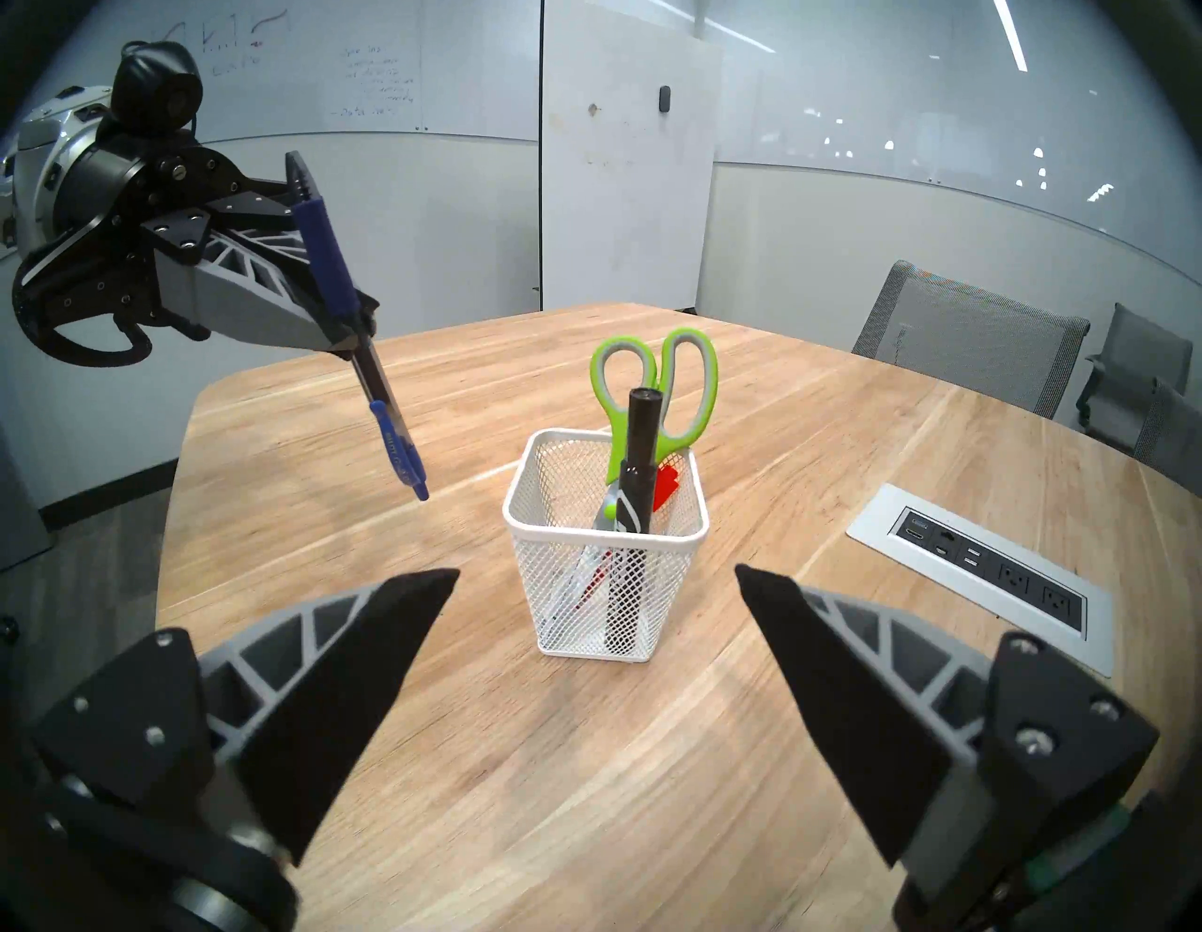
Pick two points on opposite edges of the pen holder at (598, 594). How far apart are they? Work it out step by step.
Physical size ~ 8.3 cm
Opposite edges: (511, 538), (694, 553)
Size in the image = sqrt((694 - 511)**2 + (553 - 538)**2) = 184 px
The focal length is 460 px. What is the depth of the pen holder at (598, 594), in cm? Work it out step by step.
Depth = focal length * physical size / size in the image = 460 * 8.3 / 184 = 20.8 cm
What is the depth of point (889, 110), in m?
1.854
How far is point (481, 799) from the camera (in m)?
0.195
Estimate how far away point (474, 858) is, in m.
0.172
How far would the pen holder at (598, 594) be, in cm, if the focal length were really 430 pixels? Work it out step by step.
Depth = focal length * physical size / size in the image = 430 * 8.3 / 184 = 19.4 cm
